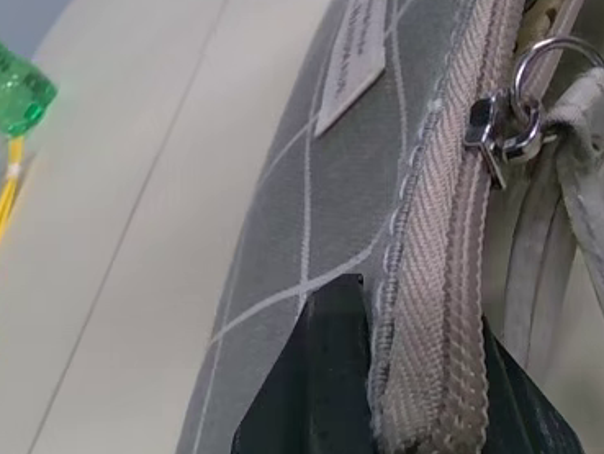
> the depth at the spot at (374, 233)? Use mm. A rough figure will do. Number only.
112
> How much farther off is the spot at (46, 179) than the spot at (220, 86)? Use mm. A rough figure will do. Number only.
107
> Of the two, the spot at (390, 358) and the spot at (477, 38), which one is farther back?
spot at (477, 38)
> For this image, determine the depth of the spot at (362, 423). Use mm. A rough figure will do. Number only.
63
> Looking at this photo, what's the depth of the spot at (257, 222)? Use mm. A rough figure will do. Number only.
167
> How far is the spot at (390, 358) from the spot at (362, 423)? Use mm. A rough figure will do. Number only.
7
